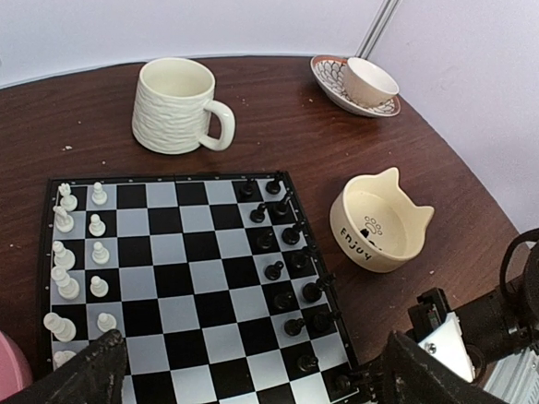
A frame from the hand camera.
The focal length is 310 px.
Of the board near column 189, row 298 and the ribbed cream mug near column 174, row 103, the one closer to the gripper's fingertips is the board.
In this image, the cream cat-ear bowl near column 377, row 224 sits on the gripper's right.
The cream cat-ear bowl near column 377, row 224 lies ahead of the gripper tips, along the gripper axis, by 27.1 cm.
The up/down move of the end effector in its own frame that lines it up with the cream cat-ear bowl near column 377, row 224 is 11.1 cm down.
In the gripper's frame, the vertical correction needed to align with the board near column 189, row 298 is 10.3 cm down.
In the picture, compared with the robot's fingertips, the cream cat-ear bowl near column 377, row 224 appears higher.
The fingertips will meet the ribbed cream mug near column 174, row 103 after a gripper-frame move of 8.6 cm left, 4.2 cm up and 26.2 cm forward.
